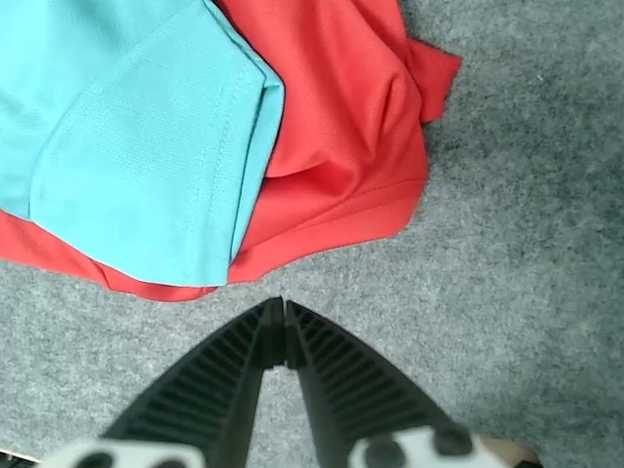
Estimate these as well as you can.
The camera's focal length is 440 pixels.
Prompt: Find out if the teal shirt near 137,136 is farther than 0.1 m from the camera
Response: Yep.

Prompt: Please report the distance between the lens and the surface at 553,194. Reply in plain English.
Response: 0.223 m from the camera.

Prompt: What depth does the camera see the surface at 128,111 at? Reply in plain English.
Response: Looks like 0.173 m.

